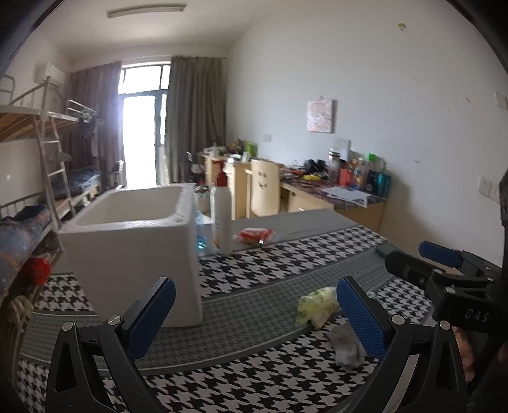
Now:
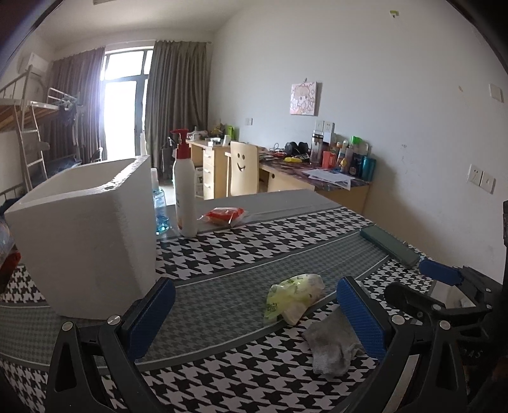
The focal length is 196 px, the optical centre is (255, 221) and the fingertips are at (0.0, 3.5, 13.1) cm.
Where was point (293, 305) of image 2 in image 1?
[319, 312]
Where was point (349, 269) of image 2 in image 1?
[364, 282]
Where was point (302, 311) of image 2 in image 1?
[326, 317]
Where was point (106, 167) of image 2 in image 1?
[153, 193]
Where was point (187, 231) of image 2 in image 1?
[224, 250]
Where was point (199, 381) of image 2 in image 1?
[245, 374]
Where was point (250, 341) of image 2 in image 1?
[285, 341]
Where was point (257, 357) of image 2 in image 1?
[291, 353]
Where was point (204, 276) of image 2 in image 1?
[243, 290]
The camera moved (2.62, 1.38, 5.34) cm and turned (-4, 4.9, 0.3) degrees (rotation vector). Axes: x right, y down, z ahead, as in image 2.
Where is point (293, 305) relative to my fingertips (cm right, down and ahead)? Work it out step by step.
Same point in image 1: (319, 312)
Lens distortion: too large to triangulate
Depth ≈ 20.8 cm
Right of the camera ≈ 4.3 cm
Down from the camera ≈ 9.6 cm
Offset = (right, down, depth) − fingertips = (4.3, 9.6, 20.8) − (0.0, 3.5, 13.1) = (4.3, 6.1, 7.7) cm
Between the fingers? no
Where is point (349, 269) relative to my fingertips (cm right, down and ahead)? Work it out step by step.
Same point in image 1: (364, 282)
Lens distortion: too large to triangulate
Depth ≈ 30.3 cm
Right of the camera ≈ 16.1 cm
Down from the camera ≈ 8.3 cm
Offset = (right, down, depth) − fingertips = (16.1, 8.3, 30.3) − (0.0, 3.5, 13.1) = (16.1, 4.8, 17.2) cm
Between the fingers? no
